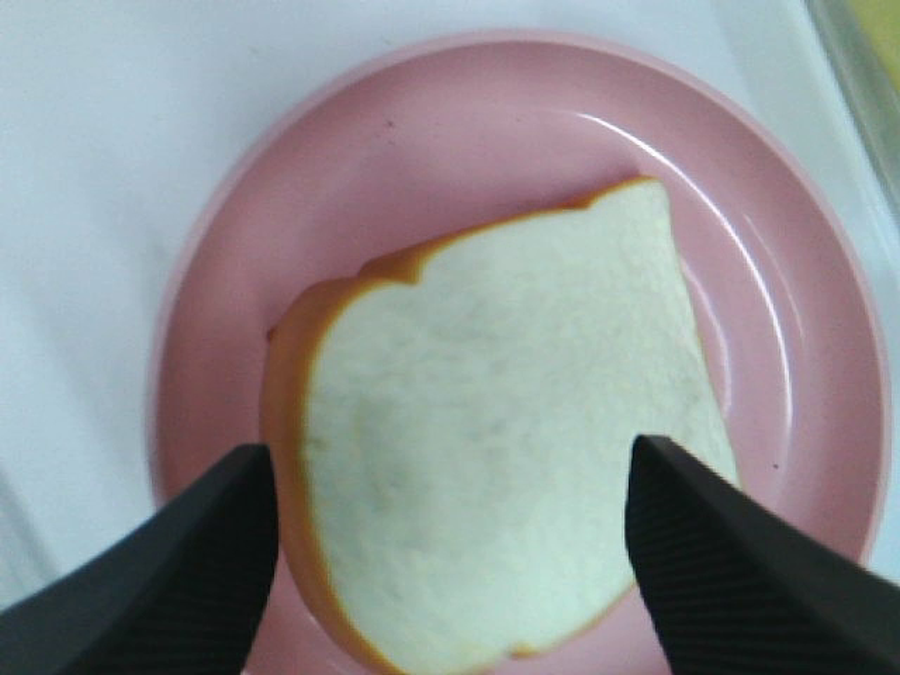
Along its own axes, the gripper should go toward the plate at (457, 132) by zero centimetres to the right and five centimetres up.
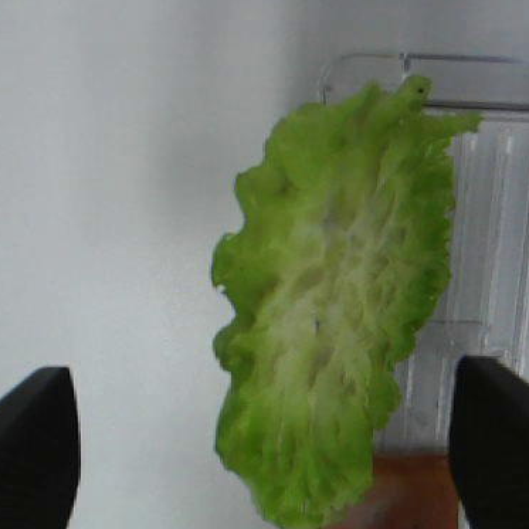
Along its own axes, the gripper should go toward the lettuce by two centimetres to the right and zero centimetres up.
